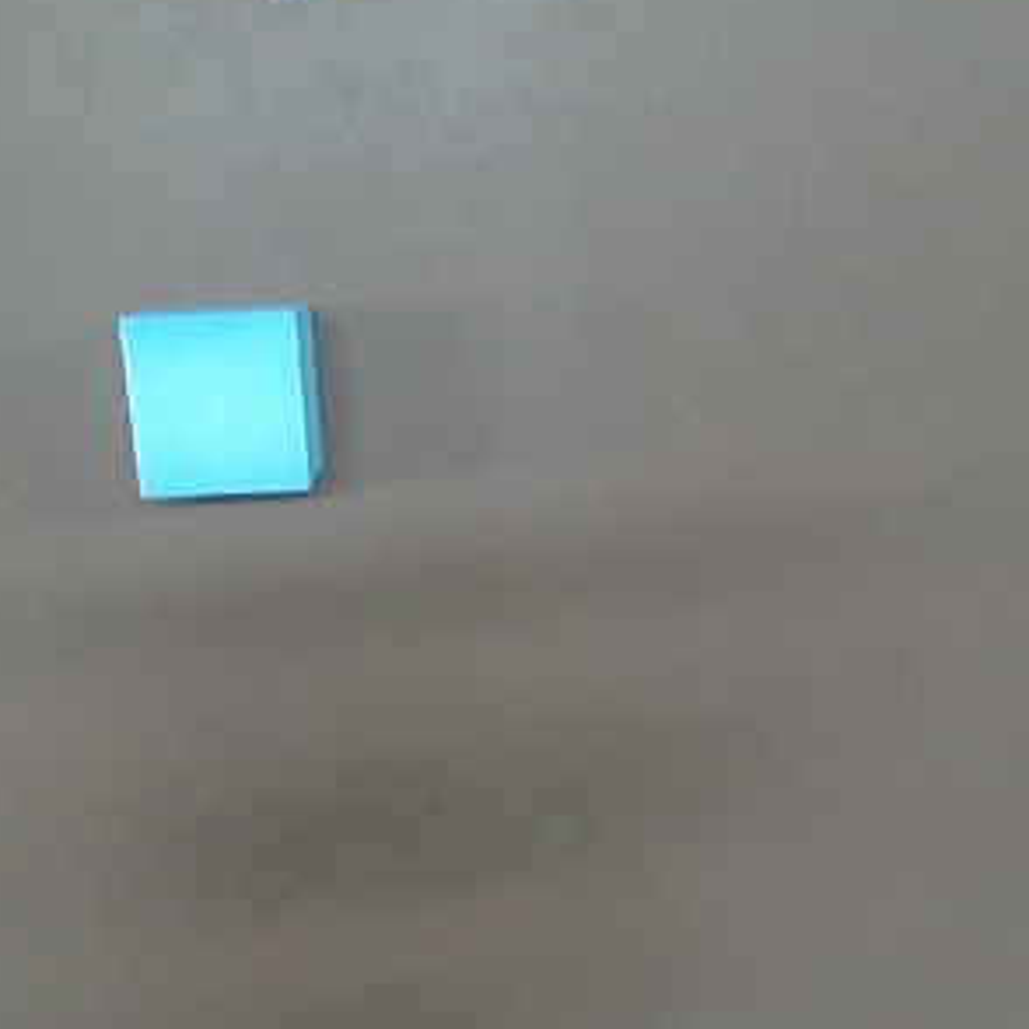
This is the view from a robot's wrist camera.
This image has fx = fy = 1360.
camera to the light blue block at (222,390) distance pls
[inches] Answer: Close to 18.3 in.
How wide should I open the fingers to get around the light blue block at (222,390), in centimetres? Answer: Around 6.3 cm, I'd say.
